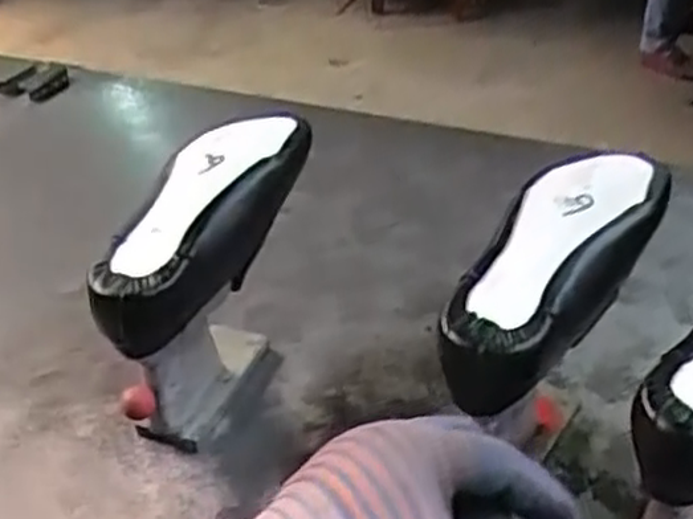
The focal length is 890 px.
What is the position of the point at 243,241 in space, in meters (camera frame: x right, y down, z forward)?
(-0.085, -0.015, 0.734)

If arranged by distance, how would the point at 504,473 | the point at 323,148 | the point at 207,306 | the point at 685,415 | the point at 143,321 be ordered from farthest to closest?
the point at 323,148
the point at 207,306
the point at 143,321
the point at 685,415
the point at 504,473

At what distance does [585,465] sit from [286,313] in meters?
0.323

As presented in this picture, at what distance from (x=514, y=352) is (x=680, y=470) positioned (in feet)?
0.395

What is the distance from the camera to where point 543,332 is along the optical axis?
23.34 inches

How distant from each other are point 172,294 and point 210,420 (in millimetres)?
160

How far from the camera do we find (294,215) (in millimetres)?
1011

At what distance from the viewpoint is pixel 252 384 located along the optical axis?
802 millimetres

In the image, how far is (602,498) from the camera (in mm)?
692

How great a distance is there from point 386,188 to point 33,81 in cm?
57.2

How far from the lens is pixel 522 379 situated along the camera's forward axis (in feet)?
2.010

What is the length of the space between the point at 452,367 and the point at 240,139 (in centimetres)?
29.5

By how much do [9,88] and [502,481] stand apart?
3.892 feet

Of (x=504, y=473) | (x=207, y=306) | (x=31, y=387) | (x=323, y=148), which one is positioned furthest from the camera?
(x=323, y=148)

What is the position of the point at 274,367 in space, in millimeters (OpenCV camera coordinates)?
(-67, 100, 826)

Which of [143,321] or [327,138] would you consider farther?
[327,138]

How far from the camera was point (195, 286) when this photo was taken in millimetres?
688

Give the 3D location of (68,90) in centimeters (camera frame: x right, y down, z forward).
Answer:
(-40.7, -24.7, 129.3)

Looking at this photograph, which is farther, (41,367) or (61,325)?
(61,325)

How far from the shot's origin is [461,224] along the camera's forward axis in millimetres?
1013

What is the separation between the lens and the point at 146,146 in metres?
1.290

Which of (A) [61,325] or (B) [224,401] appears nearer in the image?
(B) [224,401]

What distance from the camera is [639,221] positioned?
68.4cm
